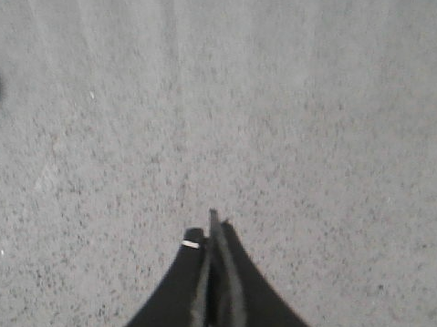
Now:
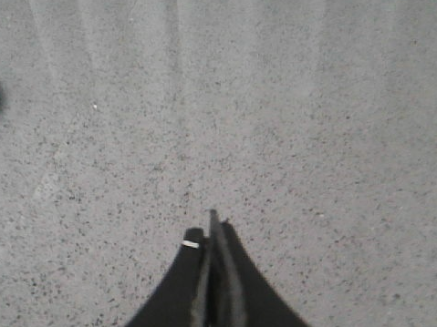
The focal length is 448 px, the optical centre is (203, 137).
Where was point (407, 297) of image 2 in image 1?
[390, 288]
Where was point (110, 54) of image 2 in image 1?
[106, 38]
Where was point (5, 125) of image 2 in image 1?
[3, 115]
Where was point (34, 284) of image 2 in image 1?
[39, 276]
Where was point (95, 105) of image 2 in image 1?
[92, 93]
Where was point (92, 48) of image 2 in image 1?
[88, 32]
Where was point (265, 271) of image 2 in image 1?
[257, 264]
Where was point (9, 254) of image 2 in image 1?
[14, 246]
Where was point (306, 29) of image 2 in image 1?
[301, 12]
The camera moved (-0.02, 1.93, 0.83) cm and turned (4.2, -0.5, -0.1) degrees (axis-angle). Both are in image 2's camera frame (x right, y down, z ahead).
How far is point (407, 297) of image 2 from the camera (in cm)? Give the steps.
Same point in image 1: (390, 288)
Lens distortion: small
Without the rotation = (390, 288) rotated by (-4.2, 0.5, 0.1) degrees = (400, 327)
Shift in y = 327 - 297 = 30 px
Pixels from centre = 327 - 137 = 190 px
Depth = (focal length · move down - pixels from centre · move ahead) / shift = (448 · 1.93 - 190 · 0.83) / 30 = (864.64 - 157.7) / 30 = 706.94 / 30 = 23.6 cm
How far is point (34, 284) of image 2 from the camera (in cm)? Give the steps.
Same point in image 1: (39, 276)
Lens distortion: small
Without the rotation = (39, 276) rotated by (-4.2, 0.5, 0.1) degrees = (39, 312)
Shift in y = 312 - 284 = 28 px
Pixels from centre = 312 - 137 = 175 px
Depth = (focal length · move down - pixels from centre · move ahead) / shift = (448 · 1.93 - 175 · 0.83) / 28 = (864.64 - 145.25) / 28 = 719.39 / 28 = 25.7 cm
